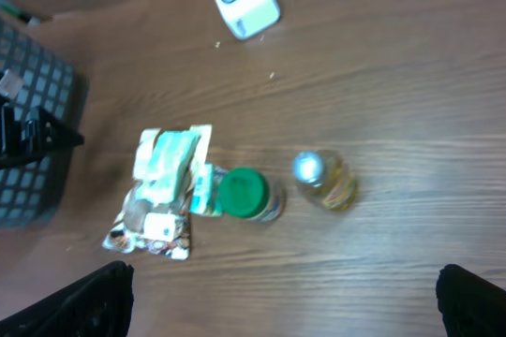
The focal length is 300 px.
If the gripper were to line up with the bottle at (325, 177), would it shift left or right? right
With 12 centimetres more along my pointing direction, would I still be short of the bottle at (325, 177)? yes
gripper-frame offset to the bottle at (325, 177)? right by 3.1 centimetres; down by 6.3 centimetres; forward by 19.8 centimetres
